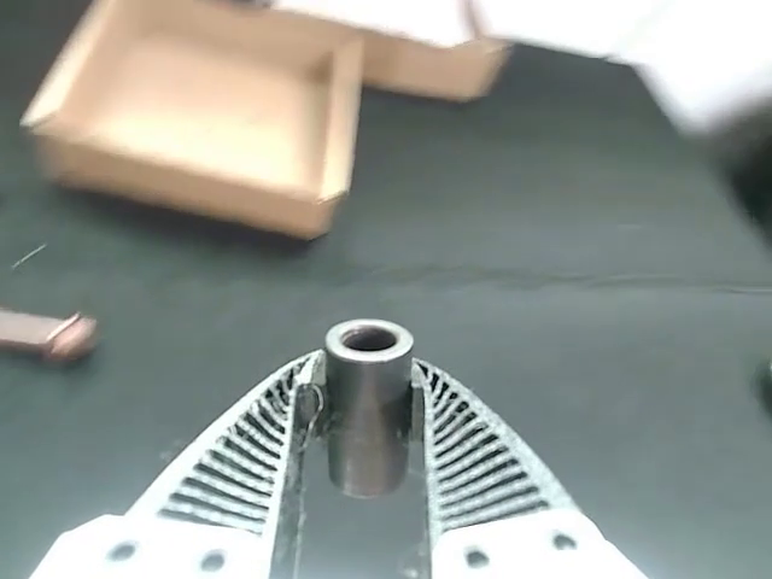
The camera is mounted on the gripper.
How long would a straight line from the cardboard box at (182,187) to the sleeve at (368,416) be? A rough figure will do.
25 cm
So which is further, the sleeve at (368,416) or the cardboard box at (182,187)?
The cardboard box
